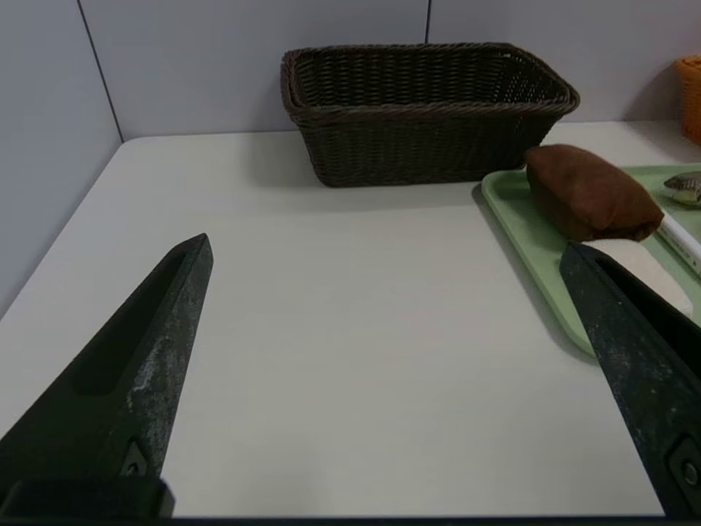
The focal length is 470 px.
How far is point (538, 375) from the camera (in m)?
0.320
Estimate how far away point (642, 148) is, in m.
0.601
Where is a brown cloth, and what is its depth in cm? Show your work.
Location: (598, 205)
Opposite edges: (526, 161), (646, 236)
Size in the image = sqrt((646 - 526)**2 + (236 - 161)**2) = 142 px
True size ~ 12.7 cm
Depth = focal length * true size / size in the image = 470 * 12.7 / 142 = 42.0 cm
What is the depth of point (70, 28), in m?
0.505
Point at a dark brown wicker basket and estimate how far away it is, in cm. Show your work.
Location: (426, 112)
Opposite edges: (291, 117), (572, 110)
Size in the image = sqrt((572 - 291)**2 + (117 - 110)**2) = 281 px
True size ~ 26.7 cm
Depth = focal length * true size / size in the image = 470 * 26.7 / 281 = 44.7 cm
